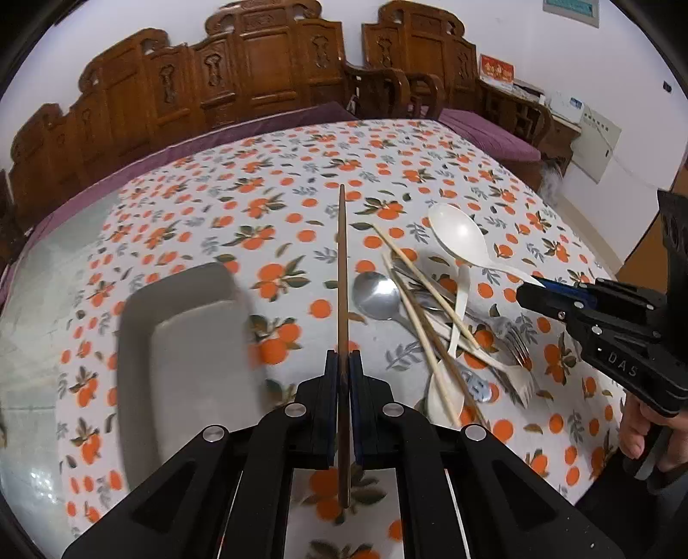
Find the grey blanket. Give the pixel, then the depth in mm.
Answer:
I can't spot any grey blanket.
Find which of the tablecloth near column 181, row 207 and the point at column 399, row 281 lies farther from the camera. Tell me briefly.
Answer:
The farther one is the tablecloth near column 181, row 207.
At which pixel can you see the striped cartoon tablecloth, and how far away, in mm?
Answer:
I can't tell, because I don't see any striped cartoon tablecloth.
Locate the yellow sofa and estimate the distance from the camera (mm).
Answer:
This image doesn't seem to have a yellow sofa in it.
